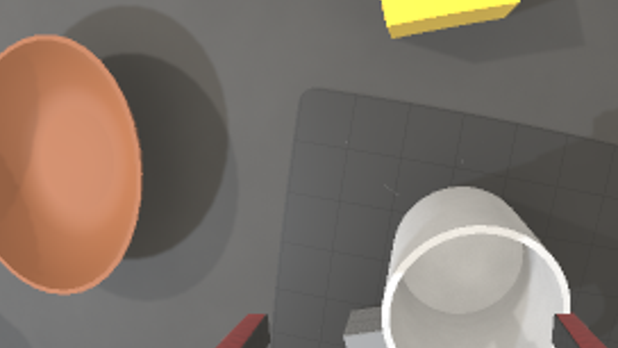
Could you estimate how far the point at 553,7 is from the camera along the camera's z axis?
9.03 inches

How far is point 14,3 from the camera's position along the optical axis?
0.30m

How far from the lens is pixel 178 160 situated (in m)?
0.29

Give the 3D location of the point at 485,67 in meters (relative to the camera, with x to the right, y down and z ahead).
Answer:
(0.090, -0.057, 0.242)

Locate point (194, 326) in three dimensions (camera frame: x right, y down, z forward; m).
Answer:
(-0.075, 0.095, 0.301)

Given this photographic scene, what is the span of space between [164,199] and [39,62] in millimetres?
118

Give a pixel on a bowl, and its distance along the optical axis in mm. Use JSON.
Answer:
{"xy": [53, 164], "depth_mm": 304}

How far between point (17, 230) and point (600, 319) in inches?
14.76

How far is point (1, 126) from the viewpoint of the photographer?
292 millimetres

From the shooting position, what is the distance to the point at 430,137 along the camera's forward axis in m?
0.25

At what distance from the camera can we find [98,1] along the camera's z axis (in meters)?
0.29

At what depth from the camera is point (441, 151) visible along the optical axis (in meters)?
0.25

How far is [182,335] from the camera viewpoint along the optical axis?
30.5cm

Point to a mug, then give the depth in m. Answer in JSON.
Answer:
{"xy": [471, 299], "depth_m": 0.256}
